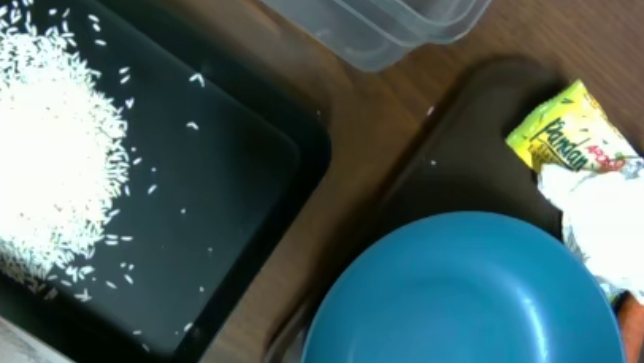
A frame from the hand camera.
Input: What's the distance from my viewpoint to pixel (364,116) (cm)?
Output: 34.8 cm
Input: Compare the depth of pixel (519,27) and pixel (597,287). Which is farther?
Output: Pixel (519,27)
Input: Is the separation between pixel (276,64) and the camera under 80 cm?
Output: Yes
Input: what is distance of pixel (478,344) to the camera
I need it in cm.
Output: 34.7 cm
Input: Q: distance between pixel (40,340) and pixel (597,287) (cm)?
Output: 32.9 cm
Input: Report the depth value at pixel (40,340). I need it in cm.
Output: 27.3 cm
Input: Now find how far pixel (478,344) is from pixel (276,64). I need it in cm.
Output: 22.7 cm
